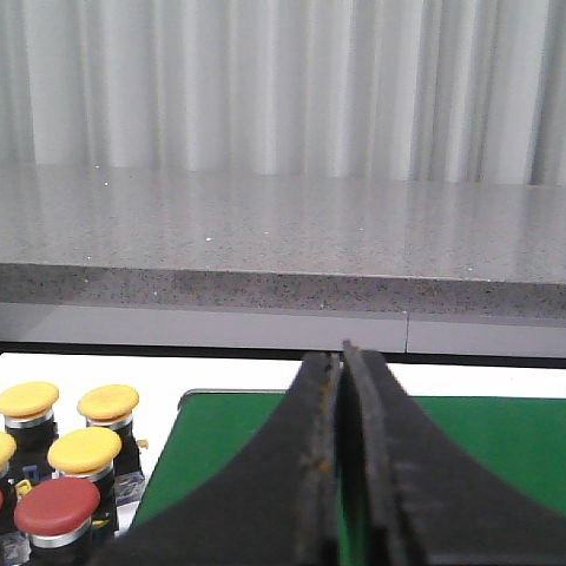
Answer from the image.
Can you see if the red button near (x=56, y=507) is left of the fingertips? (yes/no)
yes
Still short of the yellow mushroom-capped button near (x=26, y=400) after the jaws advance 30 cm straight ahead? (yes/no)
no
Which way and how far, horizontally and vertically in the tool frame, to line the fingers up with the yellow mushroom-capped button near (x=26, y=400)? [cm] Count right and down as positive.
-19.6, 14.5
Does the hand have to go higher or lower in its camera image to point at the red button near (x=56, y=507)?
down
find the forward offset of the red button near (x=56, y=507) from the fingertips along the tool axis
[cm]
12.9
